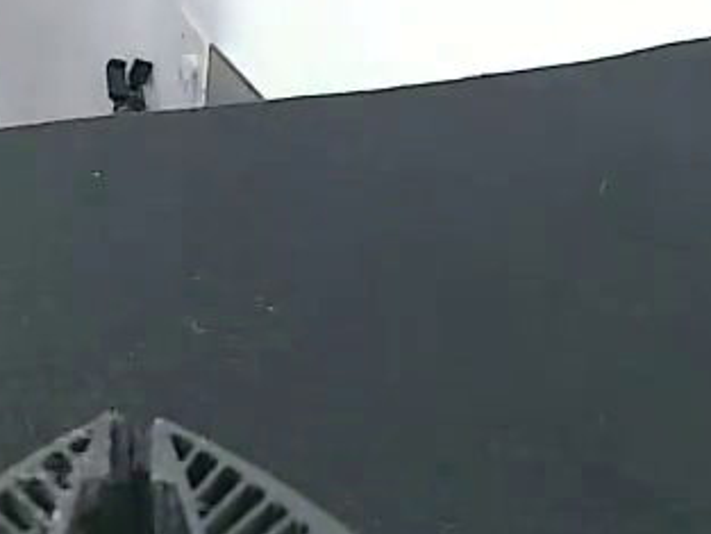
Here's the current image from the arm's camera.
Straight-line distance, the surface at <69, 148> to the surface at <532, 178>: 6.8 in.
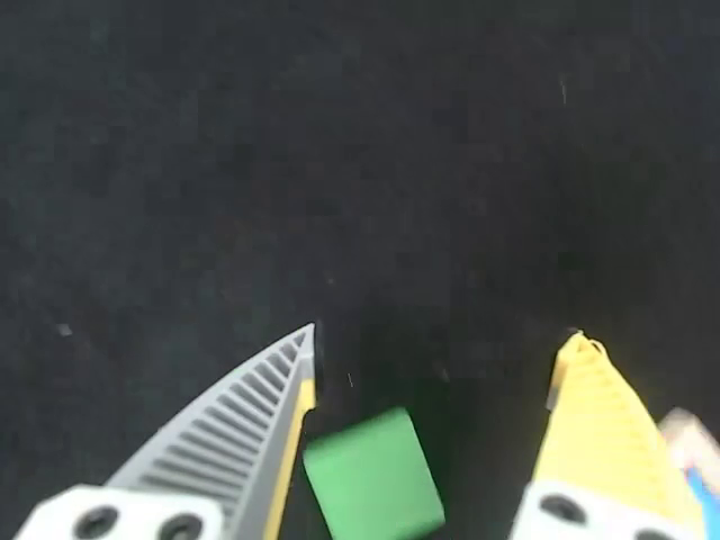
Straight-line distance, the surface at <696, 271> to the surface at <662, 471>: 4.7 in.
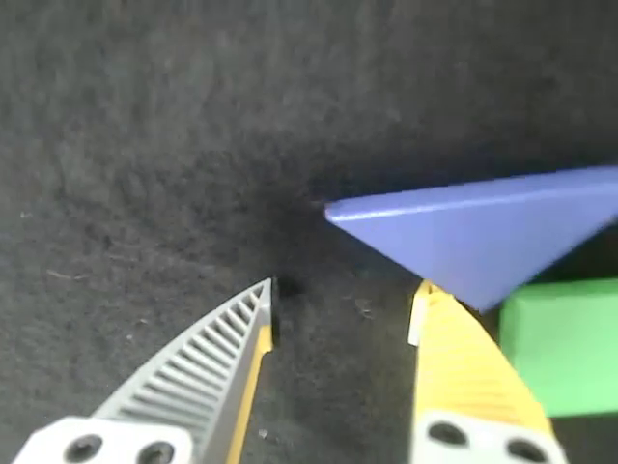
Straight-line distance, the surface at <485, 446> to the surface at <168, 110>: 4.3 in.
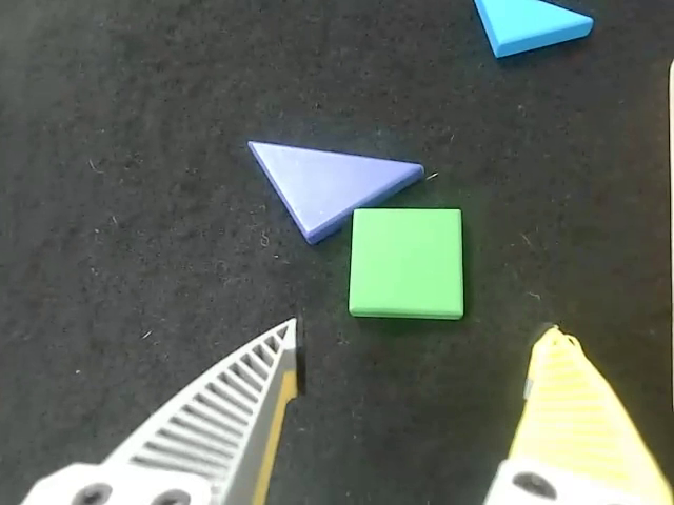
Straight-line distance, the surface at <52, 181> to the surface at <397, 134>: 5.6 in.
